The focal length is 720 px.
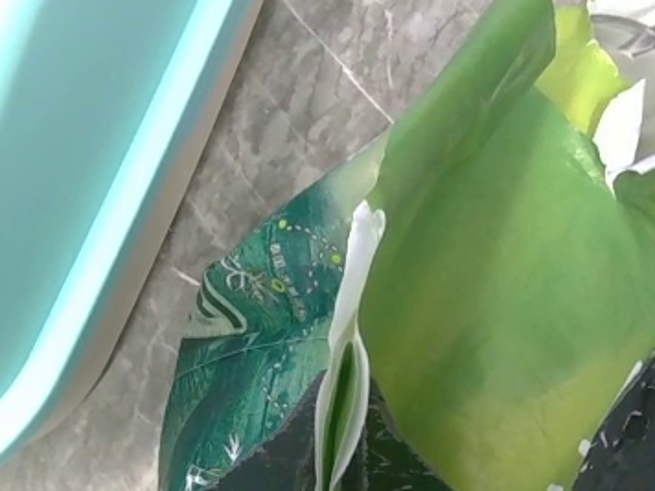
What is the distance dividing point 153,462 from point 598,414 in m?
0.237

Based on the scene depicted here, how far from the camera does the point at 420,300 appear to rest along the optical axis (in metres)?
0.153

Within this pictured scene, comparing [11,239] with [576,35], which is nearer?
[576,35]

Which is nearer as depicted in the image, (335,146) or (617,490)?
(617,490)

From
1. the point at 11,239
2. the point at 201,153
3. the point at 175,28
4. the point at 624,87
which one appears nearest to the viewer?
the point at 624,87

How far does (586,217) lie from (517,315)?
2.8cm

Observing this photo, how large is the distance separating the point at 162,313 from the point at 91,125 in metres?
0.126

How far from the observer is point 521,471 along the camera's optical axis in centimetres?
14.4

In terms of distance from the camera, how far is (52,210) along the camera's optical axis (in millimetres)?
243

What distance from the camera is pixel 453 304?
0.510ft

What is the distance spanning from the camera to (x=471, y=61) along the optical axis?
0.137 metres

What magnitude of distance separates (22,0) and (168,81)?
0.067 metres

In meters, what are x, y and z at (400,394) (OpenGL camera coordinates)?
(0.015, -0.031, -0.148)

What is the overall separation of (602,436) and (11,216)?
0.856 ft

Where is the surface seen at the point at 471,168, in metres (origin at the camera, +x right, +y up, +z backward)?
(0.032, 0.017, -0.159)

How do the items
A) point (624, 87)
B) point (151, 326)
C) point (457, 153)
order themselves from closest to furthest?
point (457, 153) → point (624, 87) → point (151, 326)

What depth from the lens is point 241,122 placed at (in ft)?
1.250

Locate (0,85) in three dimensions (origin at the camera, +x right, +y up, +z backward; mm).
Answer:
(-92, 45, -215)

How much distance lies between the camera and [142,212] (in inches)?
10.73

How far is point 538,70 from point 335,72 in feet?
0.759

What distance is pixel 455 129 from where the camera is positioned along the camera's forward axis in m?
0.139

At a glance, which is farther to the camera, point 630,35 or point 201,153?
point 201,153

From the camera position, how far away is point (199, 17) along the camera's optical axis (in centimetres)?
28.6
